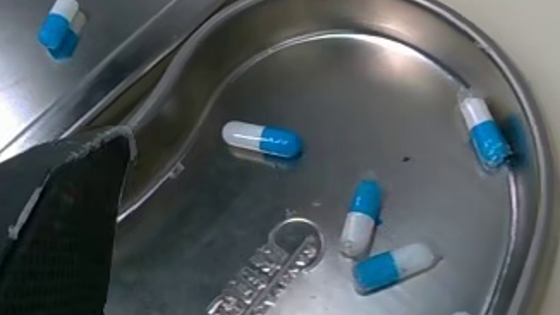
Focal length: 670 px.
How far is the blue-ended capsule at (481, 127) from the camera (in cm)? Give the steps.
Physical size ≈ 2.2 cm
Opposite edges: (465, 95), (501, 166)
Size in the image = √((501 - 465)² + (166 - 95)²) = 80 px
Depth = focal length · physical size / size in the image = 670 · 2.2 / 80 = 18.4 cm
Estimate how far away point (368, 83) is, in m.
0.19
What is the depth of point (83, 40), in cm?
21.9
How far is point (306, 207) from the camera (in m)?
0.18
